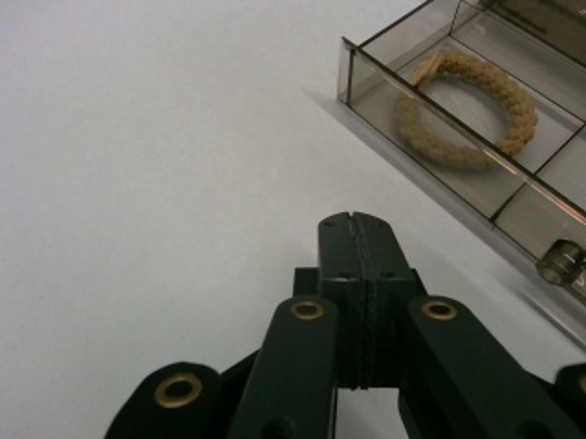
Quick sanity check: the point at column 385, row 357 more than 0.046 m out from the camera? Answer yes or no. Yes.
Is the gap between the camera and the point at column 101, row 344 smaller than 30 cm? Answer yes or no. Yes.
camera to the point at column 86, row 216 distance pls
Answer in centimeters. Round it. It's 14 cm away.
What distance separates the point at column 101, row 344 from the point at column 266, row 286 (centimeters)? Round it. 5 cm
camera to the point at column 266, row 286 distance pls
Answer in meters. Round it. Its depth is about 0.13 m.
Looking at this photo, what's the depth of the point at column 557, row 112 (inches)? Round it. Close to 6 in.
